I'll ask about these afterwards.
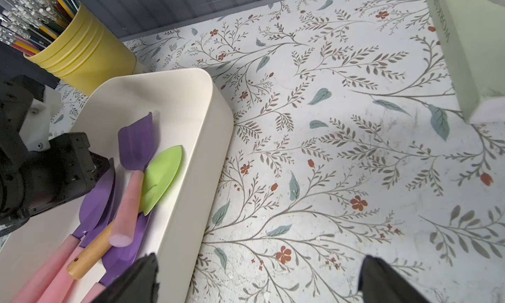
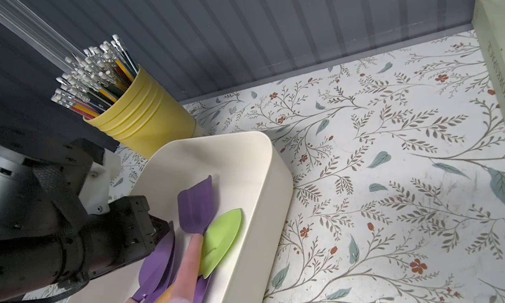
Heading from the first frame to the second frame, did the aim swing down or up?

Up.

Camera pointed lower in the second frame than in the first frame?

No.

